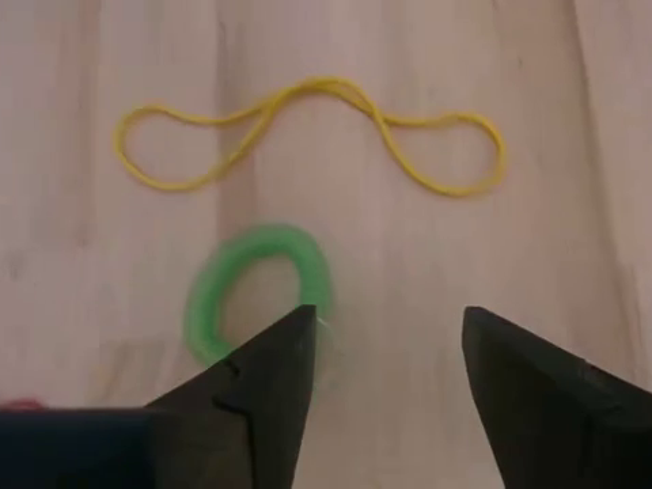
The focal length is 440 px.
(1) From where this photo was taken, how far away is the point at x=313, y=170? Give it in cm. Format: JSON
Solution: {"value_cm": 16}
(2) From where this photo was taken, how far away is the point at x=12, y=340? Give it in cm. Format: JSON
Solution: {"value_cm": 16}
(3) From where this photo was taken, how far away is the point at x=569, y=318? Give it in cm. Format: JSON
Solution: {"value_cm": 14}
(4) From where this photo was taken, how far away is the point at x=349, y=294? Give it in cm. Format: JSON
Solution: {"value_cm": 15}
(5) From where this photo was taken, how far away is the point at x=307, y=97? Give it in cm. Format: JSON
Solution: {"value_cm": 16}
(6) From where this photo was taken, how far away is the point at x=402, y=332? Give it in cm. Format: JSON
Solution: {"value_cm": 15}
